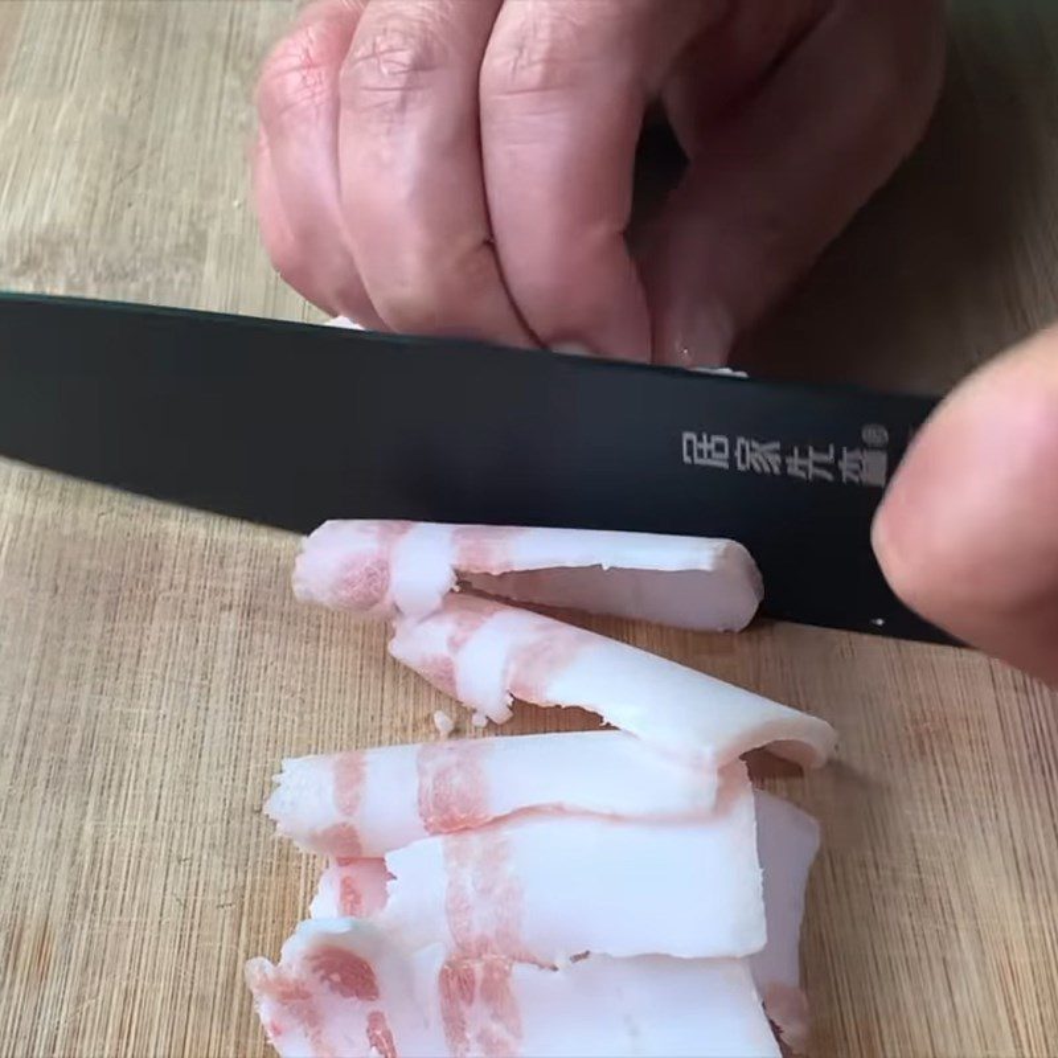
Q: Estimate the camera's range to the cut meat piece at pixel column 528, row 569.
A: Measured from the camera, the cut meat piece at pixel column 528, row 569 is 31 centimetres away.
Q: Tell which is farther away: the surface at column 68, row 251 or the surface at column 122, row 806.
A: Of the surface at column 68, row 251 and the surface at column 122, row 806, the camera is farther from the surface at column 68, row 251.
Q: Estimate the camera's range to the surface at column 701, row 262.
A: The distance between the lens and the surface at column 701, row 262 is 32 centimetres.
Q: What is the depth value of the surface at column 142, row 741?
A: Looking through the camera, the surface at column 142, row 741 is about 31 centimetres away.
